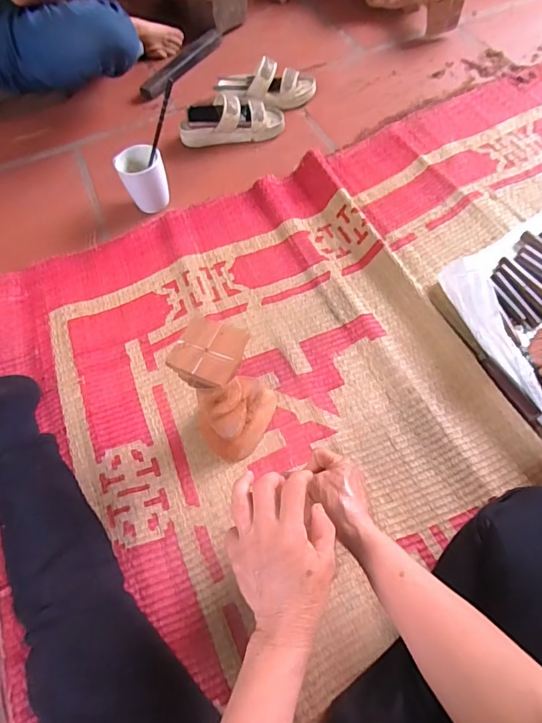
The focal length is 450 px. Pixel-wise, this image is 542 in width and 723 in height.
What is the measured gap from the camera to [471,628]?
36.1 centimetres

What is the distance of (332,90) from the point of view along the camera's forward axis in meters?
1.048

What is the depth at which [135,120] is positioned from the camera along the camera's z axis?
1.055 m

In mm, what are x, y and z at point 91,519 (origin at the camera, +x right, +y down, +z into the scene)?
(-230, 202, 579)

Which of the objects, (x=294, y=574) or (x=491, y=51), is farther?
(x=491, y=51)

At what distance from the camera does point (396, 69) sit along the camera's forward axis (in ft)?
3.481

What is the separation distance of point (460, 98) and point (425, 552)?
943mm

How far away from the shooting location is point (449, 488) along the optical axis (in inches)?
23.62

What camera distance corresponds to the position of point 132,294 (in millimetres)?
799

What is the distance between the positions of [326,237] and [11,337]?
572 mm

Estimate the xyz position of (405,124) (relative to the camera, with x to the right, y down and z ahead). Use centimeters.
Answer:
(28.6, -50.4, 96.3)

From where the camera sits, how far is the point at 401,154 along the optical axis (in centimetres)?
92.0

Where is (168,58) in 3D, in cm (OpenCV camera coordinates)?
(-26.2, -77.2, 115.6)

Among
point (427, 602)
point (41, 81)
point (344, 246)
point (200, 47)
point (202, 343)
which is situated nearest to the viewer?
point (427, 602)

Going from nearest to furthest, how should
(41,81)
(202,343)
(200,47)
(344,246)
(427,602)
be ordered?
(427,602)
(202,343)
(344,246)
(41,81)
(200,47)

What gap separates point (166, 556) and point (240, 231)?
57.0cm

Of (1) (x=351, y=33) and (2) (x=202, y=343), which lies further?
(1) (x=351, y=33)

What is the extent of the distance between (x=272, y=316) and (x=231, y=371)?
251 mm

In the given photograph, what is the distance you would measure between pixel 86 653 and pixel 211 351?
328 millimetres

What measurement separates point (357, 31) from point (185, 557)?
1.290 metres

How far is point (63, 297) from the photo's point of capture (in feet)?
2.632

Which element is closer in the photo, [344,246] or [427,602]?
[427,602]

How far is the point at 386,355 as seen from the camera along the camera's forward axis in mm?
695
